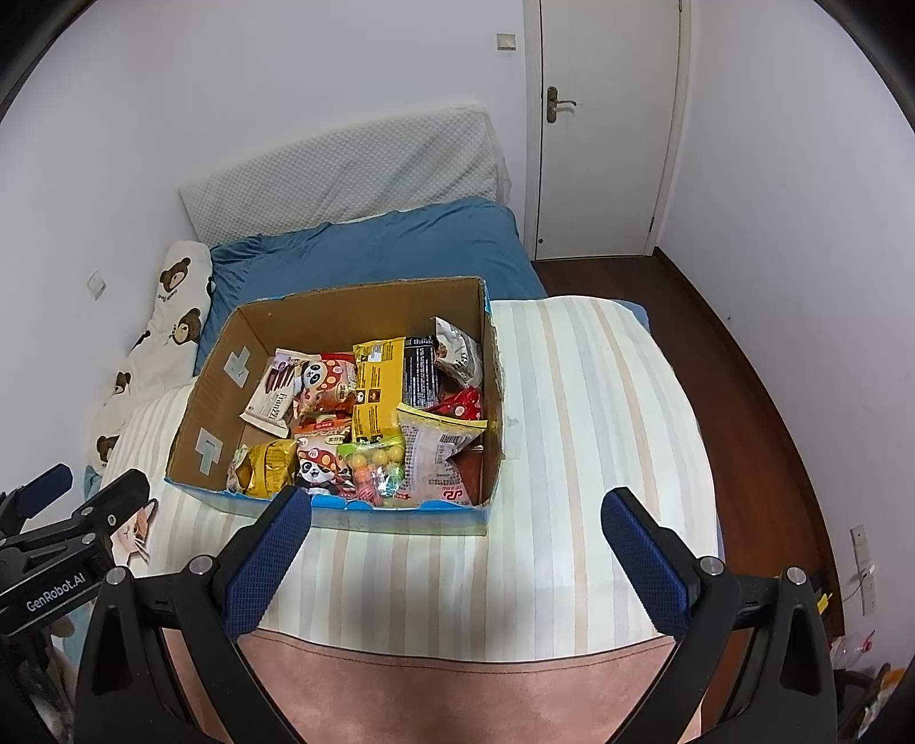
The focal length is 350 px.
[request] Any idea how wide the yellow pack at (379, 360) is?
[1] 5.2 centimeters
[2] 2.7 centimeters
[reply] 1
